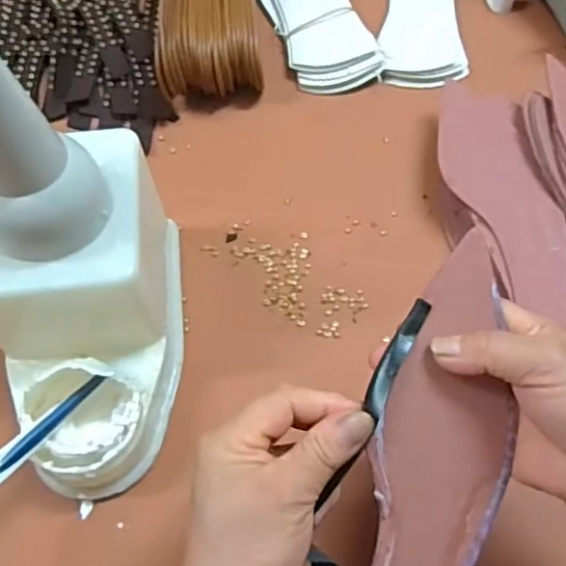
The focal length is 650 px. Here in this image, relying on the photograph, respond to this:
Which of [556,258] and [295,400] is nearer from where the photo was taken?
[295,400]

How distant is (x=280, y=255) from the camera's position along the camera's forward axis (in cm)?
48.8

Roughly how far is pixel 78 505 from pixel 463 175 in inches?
13.53

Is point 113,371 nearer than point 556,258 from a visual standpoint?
Yes

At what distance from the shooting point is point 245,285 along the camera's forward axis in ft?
1.563

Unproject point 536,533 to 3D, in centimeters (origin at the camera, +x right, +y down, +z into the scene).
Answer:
(14.8, 14.6, 35.9)

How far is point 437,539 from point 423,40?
0.439 meters

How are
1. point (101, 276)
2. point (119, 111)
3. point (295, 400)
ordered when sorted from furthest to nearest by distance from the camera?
point (119, 111) > point (101, 276) > point (295, 400)

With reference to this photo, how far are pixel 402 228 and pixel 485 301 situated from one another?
194mm

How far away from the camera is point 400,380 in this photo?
30.2cm

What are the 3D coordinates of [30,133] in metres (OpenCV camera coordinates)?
(-0.119, -0.071, 0.323)

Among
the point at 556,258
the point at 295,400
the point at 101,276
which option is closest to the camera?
the point at 295,400

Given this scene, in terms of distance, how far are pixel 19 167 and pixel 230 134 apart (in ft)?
0.826

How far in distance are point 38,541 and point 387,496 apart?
22.6 centimetres

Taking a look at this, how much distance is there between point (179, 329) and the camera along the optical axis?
1.501 feet

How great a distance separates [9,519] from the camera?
1.317 feet

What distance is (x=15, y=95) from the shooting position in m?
0.311

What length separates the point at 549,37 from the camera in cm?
58.3

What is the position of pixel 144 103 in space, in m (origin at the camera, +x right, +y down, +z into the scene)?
(-0.113, -0.150, 0.559)

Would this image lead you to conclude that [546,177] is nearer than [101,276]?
No

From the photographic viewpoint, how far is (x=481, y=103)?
1.658 feet

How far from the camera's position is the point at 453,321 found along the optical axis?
305 mm

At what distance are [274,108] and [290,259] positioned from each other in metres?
0.153
